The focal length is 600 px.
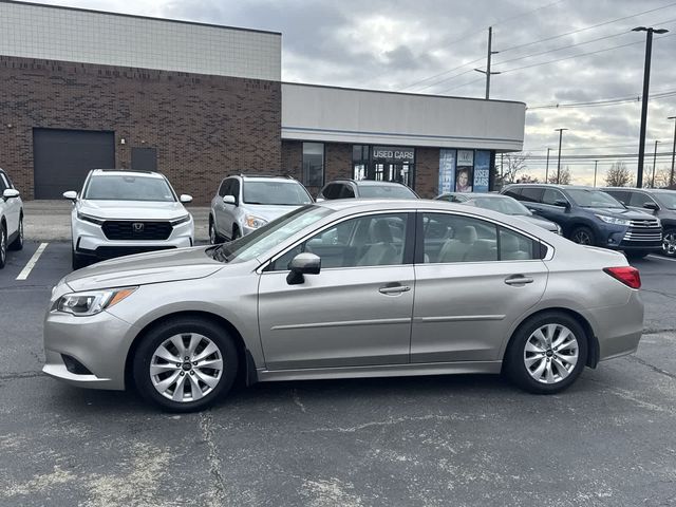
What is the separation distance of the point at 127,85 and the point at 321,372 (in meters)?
21.1

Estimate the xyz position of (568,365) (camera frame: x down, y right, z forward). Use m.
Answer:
(0.90, 1.86, 4.82)

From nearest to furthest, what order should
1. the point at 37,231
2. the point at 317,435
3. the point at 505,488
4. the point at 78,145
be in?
the point at 505,488 < the point at 317,435 < the point at 37,231 < the point at 78,145

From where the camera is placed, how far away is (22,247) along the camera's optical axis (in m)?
12.3

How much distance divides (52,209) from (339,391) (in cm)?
1818

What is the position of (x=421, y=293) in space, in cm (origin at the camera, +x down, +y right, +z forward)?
(30, 63, 449)

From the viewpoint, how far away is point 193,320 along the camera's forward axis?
13.7 feet

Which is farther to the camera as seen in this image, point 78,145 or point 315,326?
point 78,145

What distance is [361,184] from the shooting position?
13.4m

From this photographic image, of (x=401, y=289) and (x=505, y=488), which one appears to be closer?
(x=505, y=488)

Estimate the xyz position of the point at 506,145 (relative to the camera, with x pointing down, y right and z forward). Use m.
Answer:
(-5.46, 8.50, 30.25)

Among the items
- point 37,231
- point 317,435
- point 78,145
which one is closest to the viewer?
point 317,435

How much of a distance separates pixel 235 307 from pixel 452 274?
167 centimetres

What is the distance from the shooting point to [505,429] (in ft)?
13.7

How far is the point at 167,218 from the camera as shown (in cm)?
919

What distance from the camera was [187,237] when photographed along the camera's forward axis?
9.43 metres

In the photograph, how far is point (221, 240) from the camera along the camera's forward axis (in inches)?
529

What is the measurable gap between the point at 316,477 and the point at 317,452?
0.31 m

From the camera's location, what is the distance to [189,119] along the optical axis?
931 inches

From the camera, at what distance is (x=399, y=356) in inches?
178

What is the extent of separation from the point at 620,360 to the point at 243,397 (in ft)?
12.3

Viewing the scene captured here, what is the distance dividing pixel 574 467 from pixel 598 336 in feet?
4.98

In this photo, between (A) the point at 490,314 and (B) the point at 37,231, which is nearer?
(A) the point at 490,314
